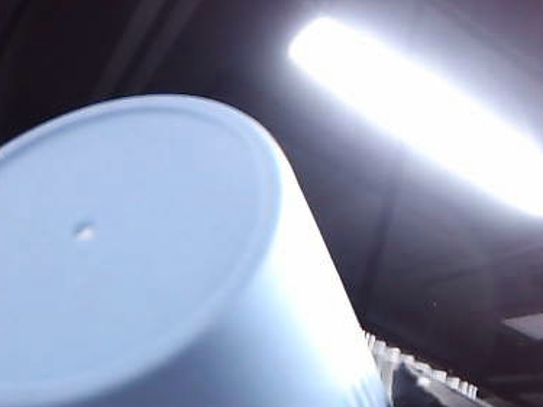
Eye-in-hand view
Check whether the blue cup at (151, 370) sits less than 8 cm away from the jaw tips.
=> yes
